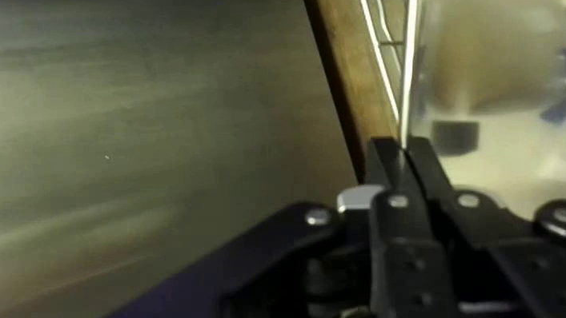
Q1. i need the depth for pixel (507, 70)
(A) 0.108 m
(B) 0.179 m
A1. B

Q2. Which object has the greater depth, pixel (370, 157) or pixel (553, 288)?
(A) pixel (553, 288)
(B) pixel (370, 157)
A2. B

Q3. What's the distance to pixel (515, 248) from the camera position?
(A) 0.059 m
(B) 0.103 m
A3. B

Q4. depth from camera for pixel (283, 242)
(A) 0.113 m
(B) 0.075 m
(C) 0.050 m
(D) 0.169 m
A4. A

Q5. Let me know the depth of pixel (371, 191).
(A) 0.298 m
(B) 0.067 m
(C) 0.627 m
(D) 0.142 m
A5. D

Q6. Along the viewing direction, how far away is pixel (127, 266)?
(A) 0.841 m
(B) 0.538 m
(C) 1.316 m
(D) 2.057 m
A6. A

